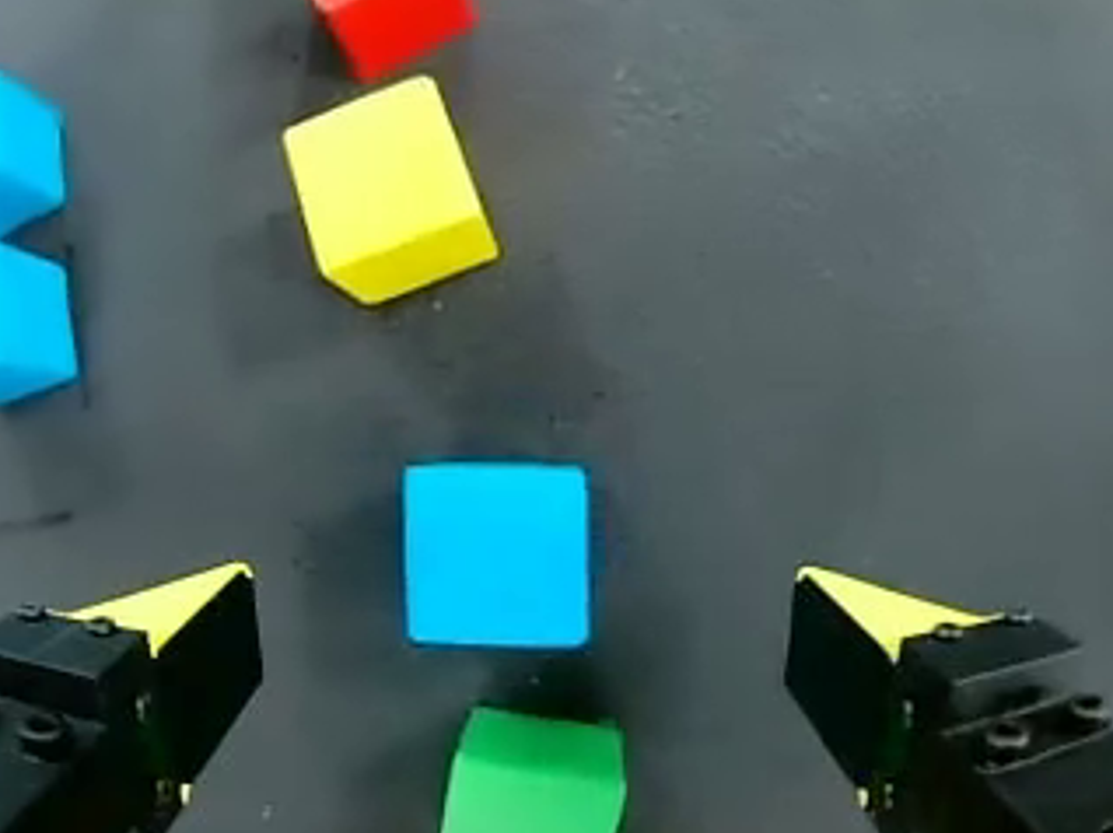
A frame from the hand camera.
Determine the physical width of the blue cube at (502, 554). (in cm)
3 cm
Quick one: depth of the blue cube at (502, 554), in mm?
117 mm
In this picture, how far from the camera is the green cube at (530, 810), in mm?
108 mm
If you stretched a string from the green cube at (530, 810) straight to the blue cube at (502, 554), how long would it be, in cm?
5 cm
